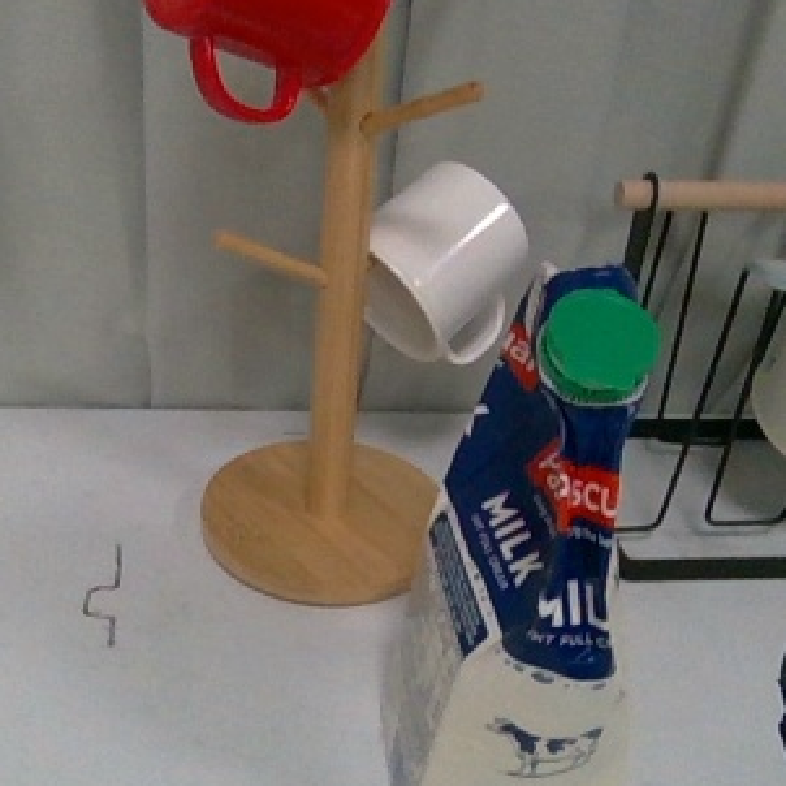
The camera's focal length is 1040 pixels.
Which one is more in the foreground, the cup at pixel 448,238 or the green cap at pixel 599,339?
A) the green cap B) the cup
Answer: A)
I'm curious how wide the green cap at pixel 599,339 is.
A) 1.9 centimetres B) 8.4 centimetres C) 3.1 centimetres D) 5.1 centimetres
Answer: C)
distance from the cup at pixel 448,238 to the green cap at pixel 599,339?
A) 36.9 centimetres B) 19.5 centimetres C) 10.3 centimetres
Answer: B)
